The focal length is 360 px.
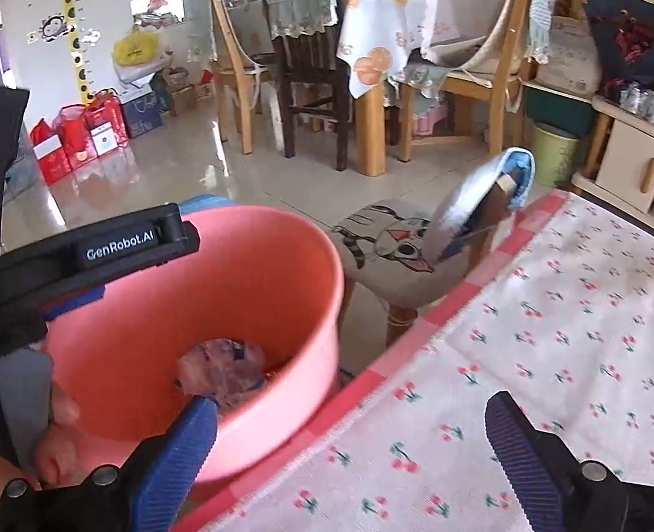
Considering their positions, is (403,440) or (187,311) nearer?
(403,440)

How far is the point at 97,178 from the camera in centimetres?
200.4

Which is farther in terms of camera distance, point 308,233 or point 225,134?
point 225,134

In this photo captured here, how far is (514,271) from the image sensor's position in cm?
27.4

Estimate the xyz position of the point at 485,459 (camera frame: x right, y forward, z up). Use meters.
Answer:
(0.085, 0.161, -0.104)

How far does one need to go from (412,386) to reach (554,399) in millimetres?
94

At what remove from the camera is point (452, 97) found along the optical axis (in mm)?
1689

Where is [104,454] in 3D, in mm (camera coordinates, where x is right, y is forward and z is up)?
(-104, 126, -81)

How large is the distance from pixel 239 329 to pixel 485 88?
1208 mm

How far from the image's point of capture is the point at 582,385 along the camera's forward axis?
0.185 m

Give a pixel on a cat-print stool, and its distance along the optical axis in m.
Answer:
(386,245), 0.630 m

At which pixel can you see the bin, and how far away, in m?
(294, 287), 0.283 m

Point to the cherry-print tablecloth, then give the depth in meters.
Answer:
(586, 352), 0.205 meters

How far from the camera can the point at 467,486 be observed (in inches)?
5.96

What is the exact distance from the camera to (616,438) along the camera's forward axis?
15.1cm

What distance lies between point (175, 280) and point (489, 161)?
37.4 cm

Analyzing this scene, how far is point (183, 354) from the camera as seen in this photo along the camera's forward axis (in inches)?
13.06

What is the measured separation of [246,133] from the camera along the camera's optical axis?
1.714m

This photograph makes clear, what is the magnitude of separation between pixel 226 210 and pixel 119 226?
0.594 feet

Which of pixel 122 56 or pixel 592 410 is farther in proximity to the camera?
pixel 122 56
